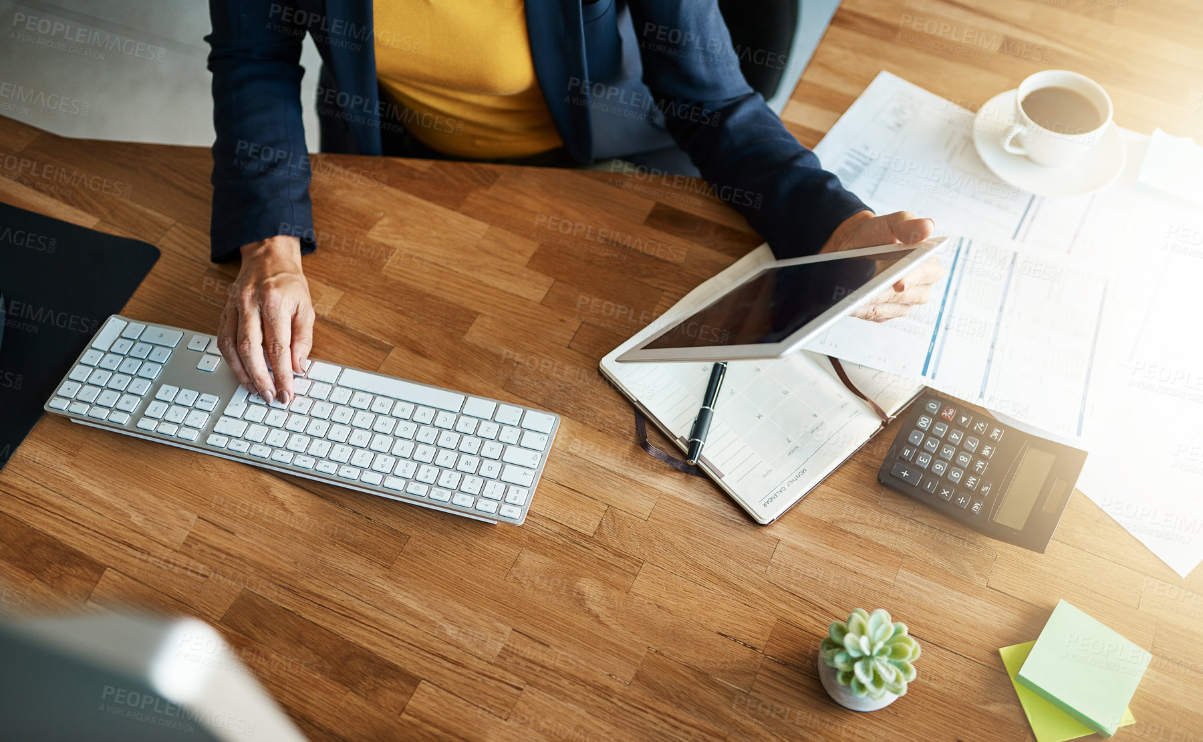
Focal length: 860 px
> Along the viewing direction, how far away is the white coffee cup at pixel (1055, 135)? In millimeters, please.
827mm
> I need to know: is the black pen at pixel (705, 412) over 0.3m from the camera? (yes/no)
yes
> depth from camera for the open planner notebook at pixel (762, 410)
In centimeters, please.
75.3cm
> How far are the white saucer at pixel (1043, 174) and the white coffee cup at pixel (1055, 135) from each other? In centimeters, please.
4.8cm
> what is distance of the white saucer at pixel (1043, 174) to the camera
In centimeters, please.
86.4cm
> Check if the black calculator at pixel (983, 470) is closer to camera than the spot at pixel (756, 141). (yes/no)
yes
